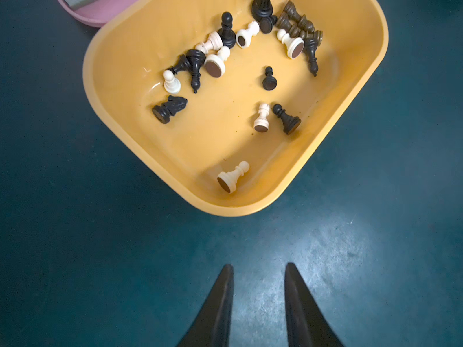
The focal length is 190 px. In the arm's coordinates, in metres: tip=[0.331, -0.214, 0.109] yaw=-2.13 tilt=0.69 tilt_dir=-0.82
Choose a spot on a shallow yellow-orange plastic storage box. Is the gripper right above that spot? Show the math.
Shallow yellow-orange plastic storage box: pixel (212, 140)
Where the gripper would land: (238, 244)
Offset right in the image ~ -0.028 m
Offset up in the image ~ 0.094 m
Image right, in the arm's axes = (cos(yaw), sin(yaw)) = (cos(-2.13), sin(-2.13)) = (-0.531, -0.848)
Image up, in the arm's axes = (-sin(yaw), cos(yaw)) = (0.848, -0.531)
Move = offset right * image right + offset up * image up = -0.028 * (-0.531, -0.848) + 0.094 * (0.848, -0.531) = (0.095, -0.026) m
Goal = tip + move = (0.331, -0.214) + (0.095, -0.026) = (0.426, -0.240) m
Length of the move = sqrt(0.095**2 + (-0.026)**2) = 0.098 m
Lined up (within 0.02 m)? 0.098 >= 0.02, so no
